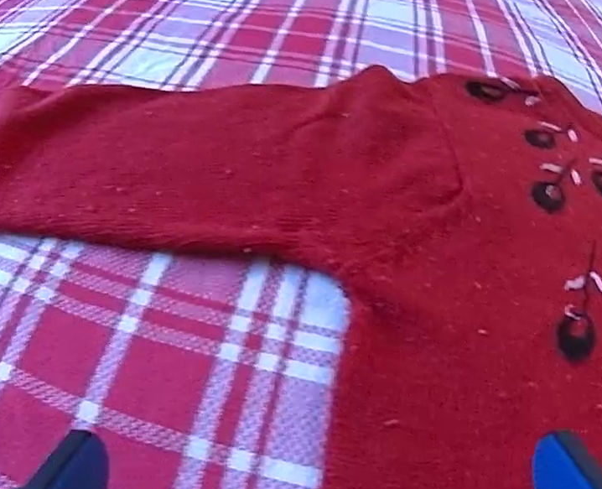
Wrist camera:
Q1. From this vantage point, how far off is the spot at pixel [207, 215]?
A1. about 225 mm

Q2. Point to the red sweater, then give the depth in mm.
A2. [543, 303], 201 mm

